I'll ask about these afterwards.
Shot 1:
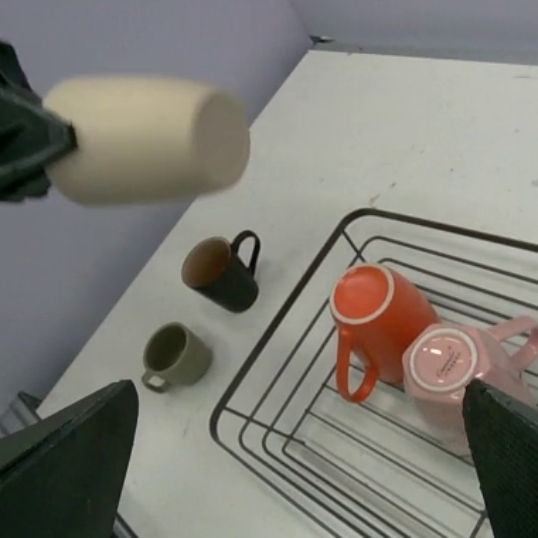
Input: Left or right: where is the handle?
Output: right
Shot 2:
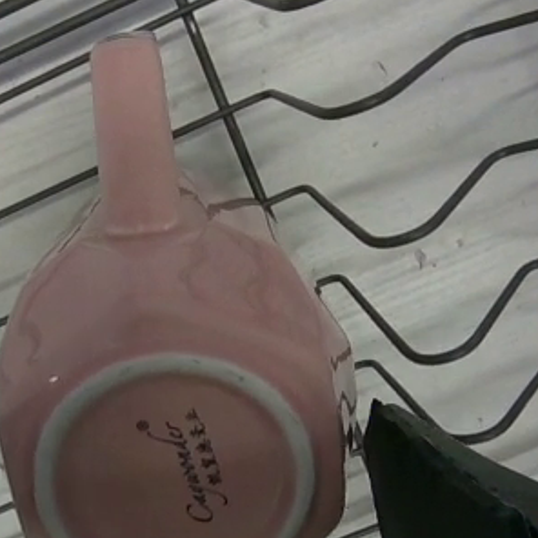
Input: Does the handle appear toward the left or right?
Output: left
